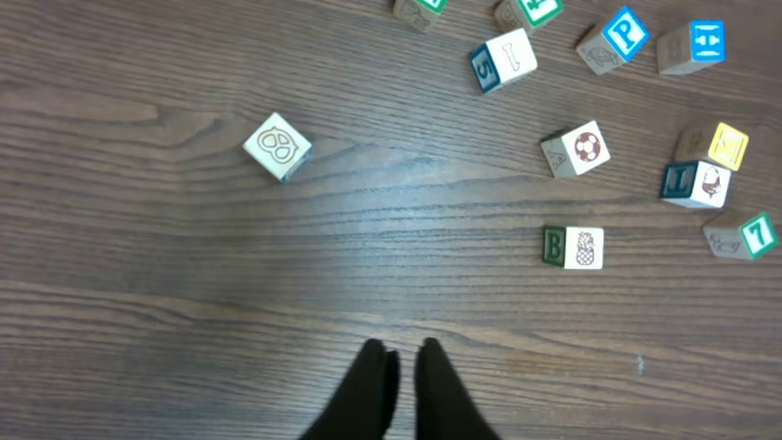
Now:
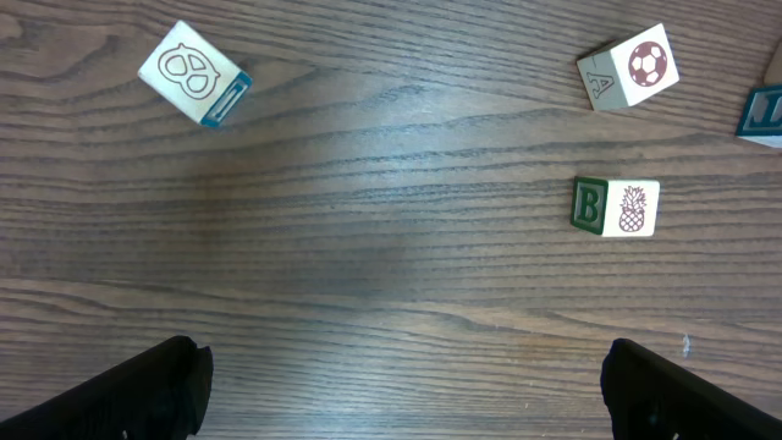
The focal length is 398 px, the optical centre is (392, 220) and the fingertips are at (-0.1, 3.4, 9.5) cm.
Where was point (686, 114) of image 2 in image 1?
[621, 182]
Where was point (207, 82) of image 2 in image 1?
[288, 152]
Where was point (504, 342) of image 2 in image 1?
[494, 357]
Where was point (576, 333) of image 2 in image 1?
[551, 350]
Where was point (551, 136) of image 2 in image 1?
[525, 195]
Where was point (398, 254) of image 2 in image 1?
[412, 282]
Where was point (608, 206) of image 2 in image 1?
[567, 245]
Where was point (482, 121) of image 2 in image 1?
[473, 184]
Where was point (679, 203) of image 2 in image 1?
[623, 247]
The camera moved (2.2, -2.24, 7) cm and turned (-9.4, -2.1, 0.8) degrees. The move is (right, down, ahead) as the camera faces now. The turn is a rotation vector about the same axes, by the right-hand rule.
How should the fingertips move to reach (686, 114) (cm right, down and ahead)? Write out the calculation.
In image 1: (621, 182)
Lens distortion: small
With the camera's turn undone = (621, 182) rotated by (9.4, 2.1, -0.8) degrees = (647, 109)
Shift in x = 647 − 686 = -39 px
Pixels from centre = 647 − 392 = 255 px
Depth = (focal length × move right − pixels from centre × move ahead) / shift = (398 × 2.2 − 255 × 7) / (-39) = (875.6 − 1785) / (-39) = -909.4 / (-39) = 23.3 cm
Right of the camera ≈ 17.5 cm
Down from the camera ≈ -6.3 cm
Offset = (right, down, depth) − fingertips = (17.5, -6.3, 23.3) − (-0.1, 3.4, 9.5) = (17.6, -9.7, 13.8) cm
Between the fingers? no
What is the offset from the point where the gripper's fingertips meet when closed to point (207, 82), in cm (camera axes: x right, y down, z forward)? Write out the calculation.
In image 1: (288, 152)
Lens distortion: small
With the camera's turn undone = (288, 152) rotated by (9.4, 2.1, -0.8) degrees = (298, 85)
Shift in x = 298 − 207 = 91 px
Pixels from centre = 298 − 392 = -94 px
Depth = (focal length × move right − pixels from centre × move ahead) / shift = (398 × 2.2 − (-94) × 7) / 91 = (875.6 − (-658)) / 91 = 1533.6 / 91 = 16.9 cm
Right of the camera = (x − centre x) × depth / focal length = (207 − 392) × 16.9 / 398 = -7.9 cm
Down from the camera = (y − centre y) × depth / focal length = (82 − 220) × 16.9 / 398 = -5.9 cm
Offset = (right, down, depth) − fingertips = (-7.9, -5.9, 16.9) − (-0.1, 3.4, 9.5) = (-7.8, -9.3, 7.4) cm
Between the fingers? no
